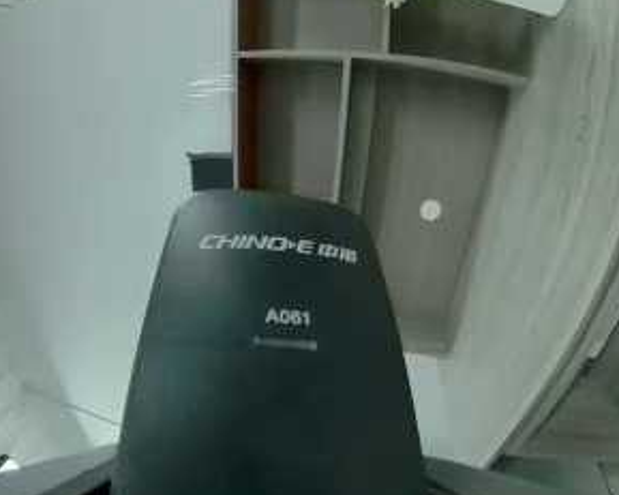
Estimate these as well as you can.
The distance from the camera to the surface at x=517, y=414 is 41 cm.
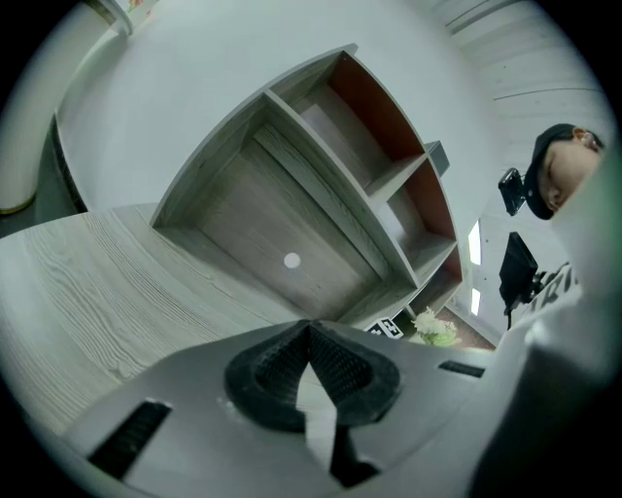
The distance from the camera to the surface at x=383, y=158 is 36 cm.
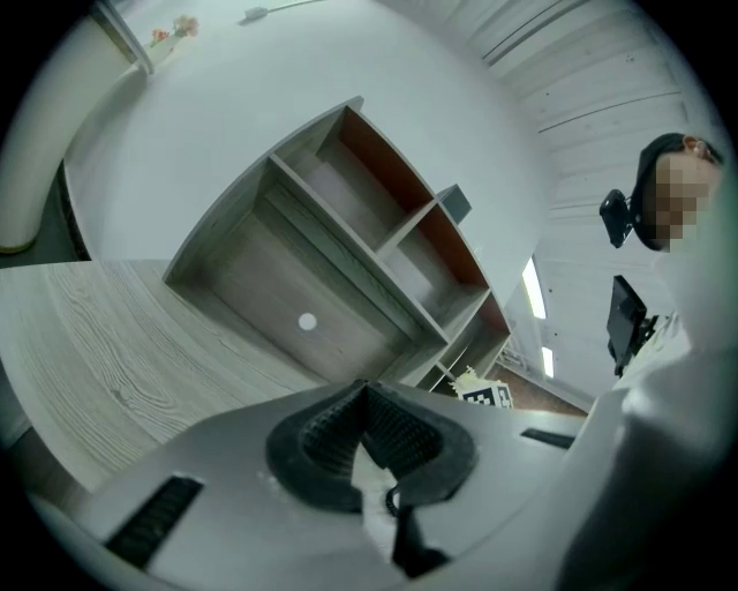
The distance from the camera to the surface at x=264, y=336 is 43 cm.
